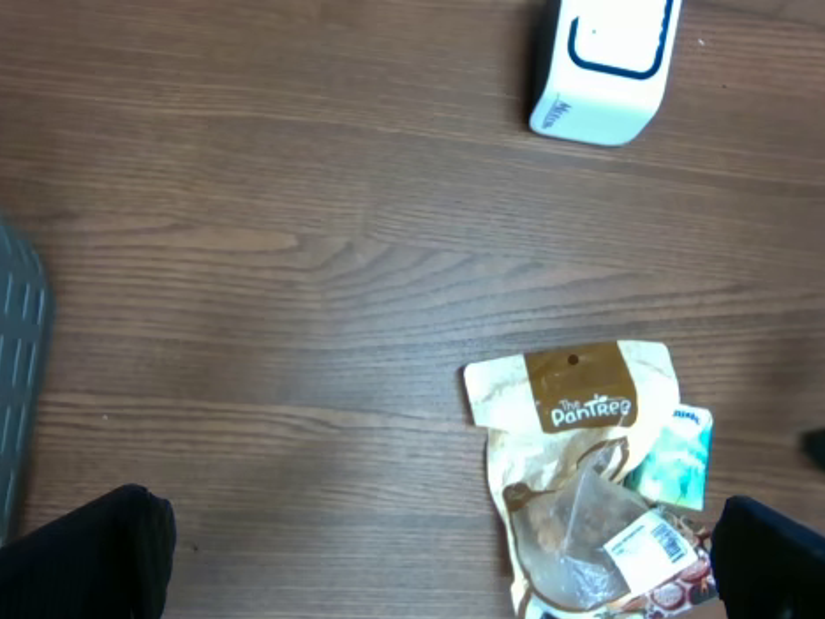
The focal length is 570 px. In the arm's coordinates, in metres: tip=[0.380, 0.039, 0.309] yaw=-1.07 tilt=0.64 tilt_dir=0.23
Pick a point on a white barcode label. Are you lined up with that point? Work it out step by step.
White barcode label: at (651, 552)
Where the gripper would land, going straight down: (345, 438)
Offset right in the image ~ 0.194 m
Offset up in the image ~ -0.070 m
Image right, in the arm's axes = (cos(yaw), sin(yaw)) = (cos(-1.07), sin(-1.07)) = (0.480, -0.877)
Image up, in the arm's axes = (-sin(yaw), cos(yaw)) = (0.877, 0.480)
Move = offset right * image right + offset up * image up = 0.194 * (0.480, -0.877) + (-0.070) * (0.877, 0.480) = (0.032, -0.204) m
Target = tip + move = (0.380, 0.039) + (0.032, -0.204) = (0.412, -0.165) m
Distance to move = sqrt(0.032**2 + (-0.204)**2) = 0.206 m
Lined up (within 0.02 m)? 0.206 >= 0.02, so no
